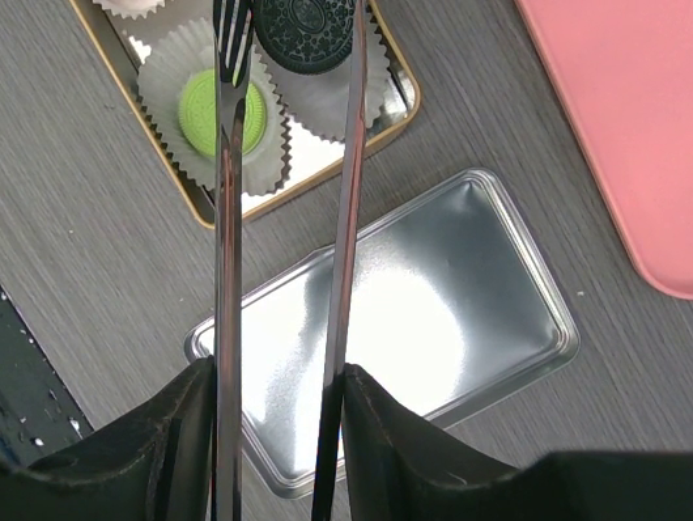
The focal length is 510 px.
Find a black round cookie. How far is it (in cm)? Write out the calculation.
Position in the image: (304, 33)
Endpoints: (258, 35), (351, 35)
Apparent size = 351 - 258 = 93 px
Actual size ≈ 2.3 cm
Distance from the camera = focal length · actual size / apparent size = 510 · 2.3 / 93 = 12.6 cm
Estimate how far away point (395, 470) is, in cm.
7.4
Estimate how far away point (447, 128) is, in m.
0.265
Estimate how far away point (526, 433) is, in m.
0.292
